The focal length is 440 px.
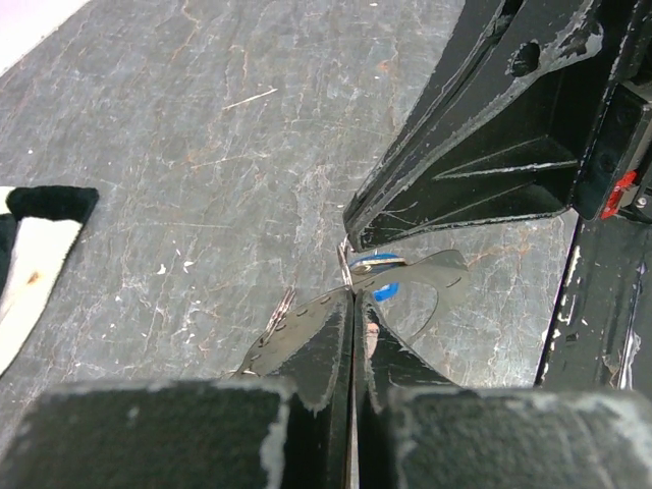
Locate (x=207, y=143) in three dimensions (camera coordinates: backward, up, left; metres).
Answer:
(-0.505, 0.113, 0.132)

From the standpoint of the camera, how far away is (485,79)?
0.121m

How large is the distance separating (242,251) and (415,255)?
16.7 cm

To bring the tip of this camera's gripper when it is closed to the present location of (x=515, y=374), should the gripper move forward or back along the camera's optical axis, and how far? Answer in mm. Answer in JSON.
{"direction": "forward", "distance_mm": 210}

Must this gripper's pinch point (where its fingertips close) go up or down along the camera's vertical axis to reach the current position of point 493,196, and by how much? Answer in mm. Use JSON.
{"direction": "up", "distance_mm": 37}

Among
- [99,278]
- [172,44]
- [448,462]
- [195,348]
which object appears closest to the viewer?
[448,462]

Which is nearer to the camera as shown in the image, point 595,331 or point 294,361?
point 294,361

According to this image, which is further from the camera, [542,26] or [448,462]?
[542,26]

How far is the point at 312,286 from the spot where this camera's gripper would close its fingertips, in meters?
0.265

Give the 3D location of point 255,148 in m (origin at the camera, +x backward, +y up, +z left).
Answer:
(-0.496, 0.106, 0.077)

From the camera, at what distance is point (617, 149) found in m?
0.126

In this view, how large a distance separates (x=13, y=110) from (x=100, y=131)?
12.0 cm

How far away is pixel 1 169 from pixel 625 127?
0.590 m

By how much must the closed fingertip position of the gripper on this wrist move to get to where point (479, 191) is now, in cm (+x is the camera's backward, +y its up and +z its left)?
(-0.5, 3.8, -4.5)

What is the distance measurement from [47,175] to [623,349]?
1.965 ft

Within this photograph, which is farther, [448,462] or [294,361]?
[294,361]

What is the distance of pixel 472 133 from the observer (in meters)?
0.134

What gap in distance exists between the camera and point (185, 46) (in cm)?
58.7

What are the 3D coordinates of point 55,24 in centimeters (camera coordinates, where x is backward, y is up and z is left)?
(-62.8, 30.0, 36.8)

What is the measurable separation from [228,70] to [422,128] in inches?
18.95

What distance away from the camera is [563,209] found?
152 mm

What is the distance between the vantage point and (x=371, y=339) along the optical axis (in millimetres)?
102

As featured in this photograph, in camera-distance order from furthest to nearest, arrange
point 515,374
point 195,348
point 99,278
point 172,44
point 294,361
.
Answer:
1. point 172,44
2. point 99,278
3. point 195,348
4. point 515,374
5. point 294,361

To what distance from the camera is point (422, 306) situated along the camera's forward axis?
1.292 ft

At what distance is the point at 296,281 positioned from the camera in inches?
16.38

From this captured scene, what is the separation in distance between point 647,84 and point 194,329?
37.4 cm

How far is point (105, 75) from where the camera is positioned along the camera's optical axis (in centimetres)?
57.0
